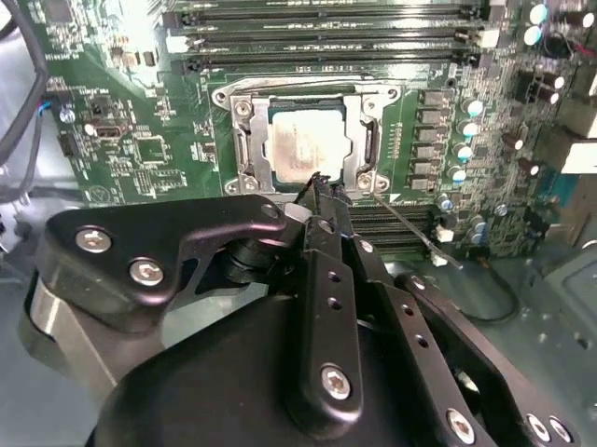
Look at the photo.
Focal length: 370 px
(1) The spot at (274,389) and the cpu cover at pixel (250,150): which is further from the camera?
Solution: the cpu cover at pixel (250,150)
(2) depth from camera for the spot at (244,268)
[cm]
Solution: about 10.8 centimetres
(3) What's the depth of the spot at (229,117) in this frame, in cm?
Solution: about 20.8 centimetres
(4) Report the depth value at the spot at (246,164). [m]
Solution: about 0.217 metres
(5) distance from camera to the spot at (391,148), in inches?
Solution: about 8.6 inches
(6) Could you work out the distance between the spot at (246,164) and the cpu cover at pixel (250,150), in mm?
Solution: about 9 millimetres
